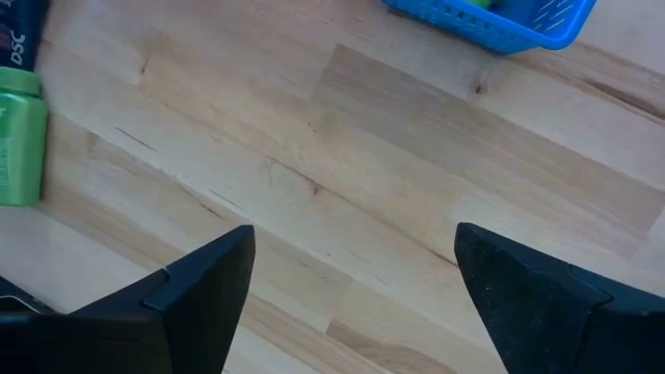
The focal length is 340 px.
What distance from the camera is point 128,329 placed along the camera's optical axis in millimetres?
49

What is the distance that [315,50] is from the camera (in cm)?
22.5

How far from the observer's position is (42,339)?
0.036 meters

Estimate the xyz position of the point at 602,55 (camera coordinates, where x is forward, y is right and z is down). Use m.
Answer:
(0.198, 0.160, -0.078)

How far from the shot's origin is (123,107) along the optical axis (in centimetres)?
24.9

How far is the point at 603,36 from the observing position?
0.197m

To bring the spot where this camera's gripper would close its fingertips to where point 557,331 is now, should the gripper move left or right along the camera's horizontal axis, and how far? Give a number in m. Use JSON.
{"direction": "right", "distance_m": 0.034}

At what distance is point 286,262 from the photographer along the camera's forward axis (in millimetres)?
233

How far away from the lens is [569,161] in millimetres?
203

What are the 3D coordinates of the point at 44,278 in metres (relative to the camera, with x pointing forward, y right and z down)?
(0.266, -0.228, 0.072)

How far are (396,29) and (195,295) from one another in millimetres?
204

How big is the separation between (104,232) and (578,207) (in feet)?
1.072

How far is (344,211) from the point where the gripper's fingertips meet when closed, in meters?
0.116

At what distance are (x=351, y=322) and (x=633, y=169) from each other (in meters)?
0.195

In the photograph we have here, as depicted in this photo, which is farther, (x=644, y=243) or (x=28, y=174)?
(x=28, y=174)

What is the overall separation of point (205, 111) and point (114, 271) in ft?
0.461

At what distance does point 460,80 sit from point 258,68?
0.437ft

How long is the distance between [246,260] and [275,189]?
0.137m

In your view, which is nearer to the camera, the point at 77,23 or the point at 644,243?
the point at 644,243

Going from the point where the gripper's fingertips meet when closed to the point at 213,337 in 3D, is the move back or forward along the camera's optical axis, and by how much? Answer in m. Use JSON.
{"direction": "back", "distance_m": 0.032}

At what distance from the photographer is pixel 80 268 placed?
260mm

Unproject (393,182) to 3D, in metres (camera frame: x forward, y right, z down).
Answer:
(0.219, 0.040, -0.003)

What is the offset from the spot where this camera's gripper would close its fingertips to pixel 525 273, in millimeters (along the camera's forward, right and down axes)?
(-34, 33, 1)

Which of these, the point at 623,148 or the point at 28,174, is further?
the point at 28,174

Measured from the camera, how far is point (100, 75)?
25.1 cm
